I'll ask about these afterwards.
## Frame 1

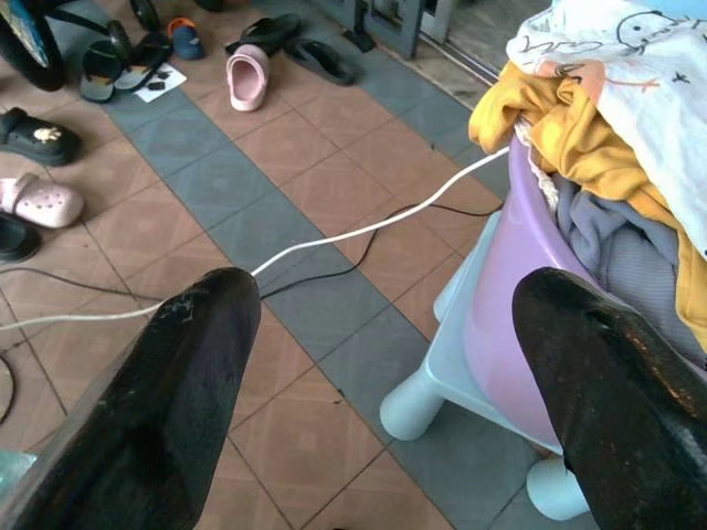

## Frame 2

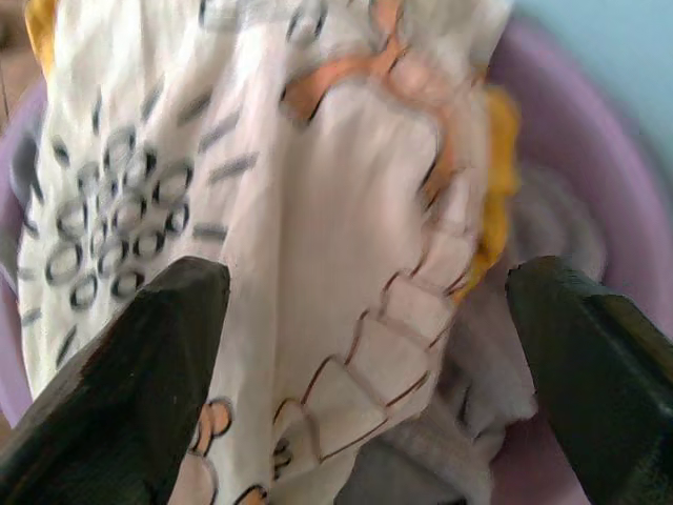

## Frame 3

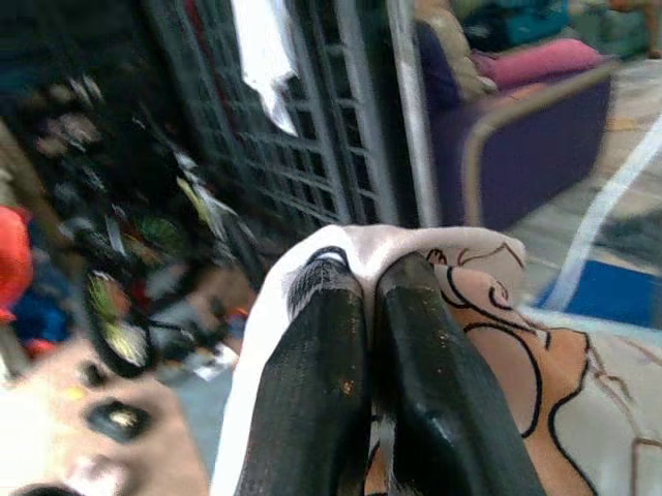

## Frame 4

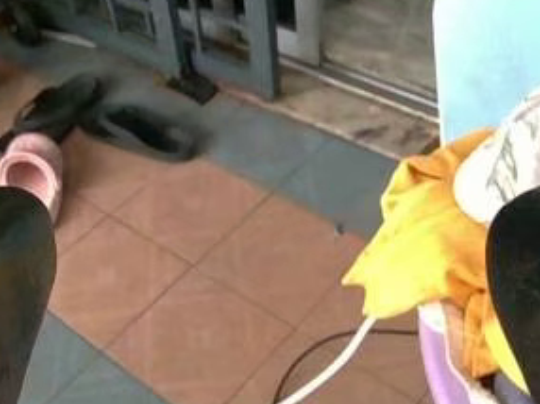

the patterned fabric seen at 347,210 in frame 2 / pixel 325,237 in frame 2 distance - 0.4 inches
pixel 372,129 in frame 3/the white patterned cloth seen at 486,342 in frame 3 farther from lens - Pixel 372,129 in frame 3
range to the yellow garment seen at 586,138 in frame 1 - 10.0 inches
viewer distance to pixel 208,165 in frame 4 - 47.7 inches
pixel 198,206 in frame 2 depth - 4.8 inches
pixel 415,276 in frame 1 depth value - 35.6 inches
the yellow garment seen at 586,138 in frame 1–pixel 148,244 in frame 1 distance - 34.2 inches
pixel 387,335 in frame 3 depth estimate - 2.8 inches
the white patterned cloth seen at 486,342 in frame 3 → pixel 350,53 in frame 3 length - 40.7 inches
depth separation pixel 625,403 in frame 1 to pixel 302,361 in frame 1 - 29.8 inches
